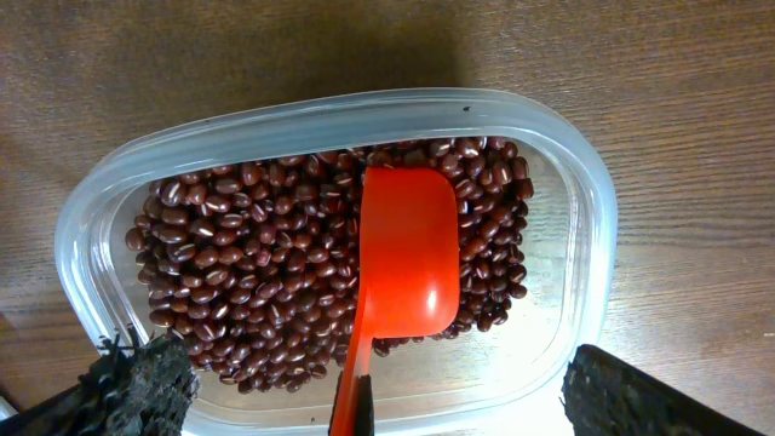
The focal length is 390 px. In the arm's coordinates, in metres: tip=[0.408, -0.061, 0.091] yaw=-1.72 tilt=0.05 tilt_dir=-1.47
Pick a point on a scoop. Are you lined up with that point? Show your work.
Scoop: pixel (409, 270)
Spot straight below the gripper: (380, 311)
Error right in the image ≈ 0.009 m
Error up in the image ≈ 0.012 m
Image right, in the arm's axes = (cos(yaw), sin(yaw)) = (cos(-1.72), sin(-1.72)) = (-0.149, -0.989)
Image up, in the arm's axes = (-sin(yaw), cos(yaw)) = (0.989, -0.149)
Move = error right × image right + error up × image up = 0.009 × (-0.149, -0.989) + 0.012 × (0.989, -0.149) = (0.011, -0.011) m
Target = tip + move = (0.408, -0.061) + (0.011, -0.011) = (0.419, -0.072) m
Distance to move = √(0.011² + (-0.011)²) = 0.016 m
Lined up (within 0.02 m)? 0.016 < 0.02, so yes
